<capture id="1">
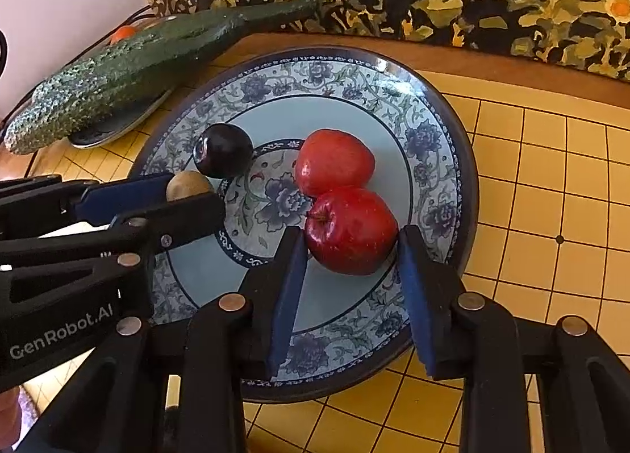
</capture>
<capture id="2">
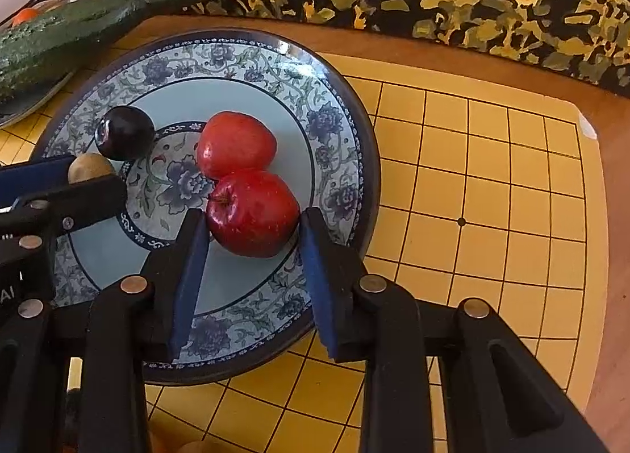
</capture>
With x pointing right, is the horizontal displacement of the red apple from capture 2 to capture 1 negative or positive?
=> positive
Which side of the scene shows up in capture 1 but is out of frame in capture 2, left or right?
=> left
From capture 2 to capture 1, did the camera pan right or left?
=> left
